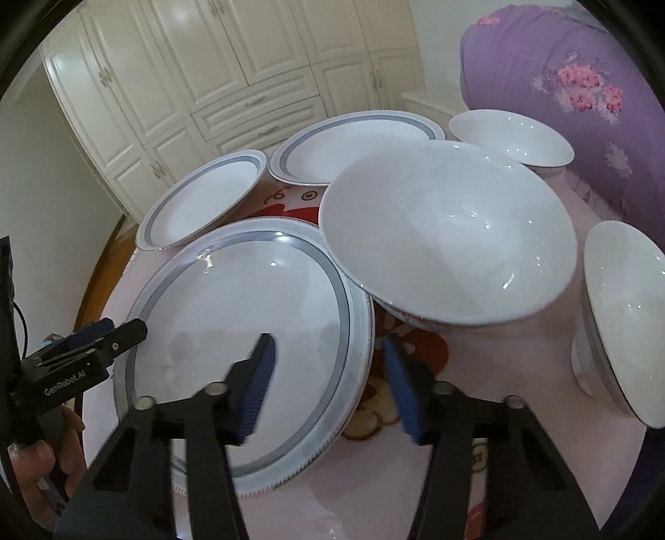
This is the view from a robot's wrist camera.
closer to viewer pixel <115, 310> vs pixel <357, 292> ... pixel <357, 292>
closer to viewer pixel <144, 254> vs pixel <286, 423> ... pixel <286, 423>
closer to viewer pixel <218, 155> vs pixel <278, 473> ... pixel <278, 473>
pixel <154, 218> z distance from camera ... 30.0 cm
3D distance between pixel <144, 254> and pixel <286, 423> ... 30.2 cm
